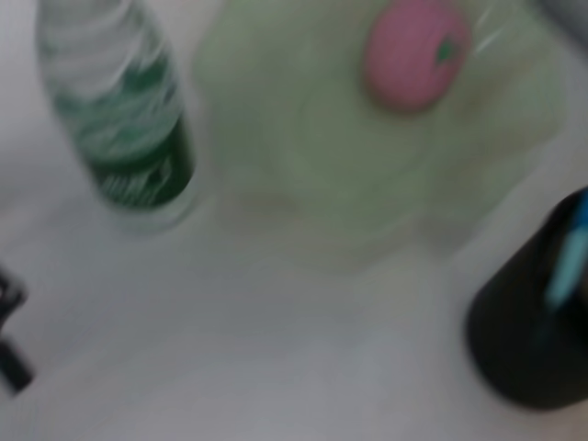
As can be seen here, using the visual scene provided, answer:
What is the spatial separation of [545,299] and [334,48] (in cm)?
23.9

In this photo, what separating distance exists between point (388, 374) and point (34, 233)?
0.750 ft

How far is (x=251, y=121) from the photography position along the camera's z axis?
35.8 cm

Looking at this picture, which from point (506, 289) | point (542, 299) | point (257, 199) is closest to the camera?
point (542, 299)

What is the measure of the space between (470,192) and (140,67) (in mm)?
218

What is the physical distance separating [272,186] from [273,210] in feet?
0.06

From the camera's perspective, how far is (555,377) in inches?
10.21

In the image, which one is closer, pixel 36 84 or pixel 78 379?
pixel 78 379

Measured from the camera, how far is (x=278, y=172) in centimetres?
36.3

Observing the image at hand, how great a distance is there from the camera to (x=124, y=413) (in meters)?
0.30

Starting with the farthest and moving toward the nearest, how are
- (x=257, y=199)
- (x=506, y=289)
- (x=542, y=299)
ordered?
1. (x=257, y=199)
2. (x=506, y=289)
3. (x=542, y=299)

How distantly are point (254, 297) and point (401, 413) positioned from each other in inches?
4.15

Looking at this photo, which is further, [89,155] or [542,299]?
[89,155]

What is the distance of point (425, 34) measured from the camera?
34.2 centimetres

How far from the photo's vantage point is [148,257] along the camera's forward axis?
34.0cm

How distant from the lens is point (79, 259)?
338 mm

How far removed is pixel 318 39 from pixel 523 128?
151 mm

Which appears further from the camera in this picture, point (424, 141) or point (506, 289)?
point (424, 141)

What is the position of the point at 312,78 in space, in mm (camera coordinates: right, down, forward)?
(9, -100, 392)

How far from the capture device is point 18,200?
353 millimetres

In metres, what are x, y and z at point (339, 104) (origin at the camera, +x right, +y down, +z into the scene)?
(0.027, -0.081, 0.386)

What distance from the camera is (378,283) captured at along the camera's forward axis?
33.7cm

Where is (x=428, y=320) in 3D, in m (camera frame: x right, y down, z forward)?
(0.076, 0.058, 0.329)
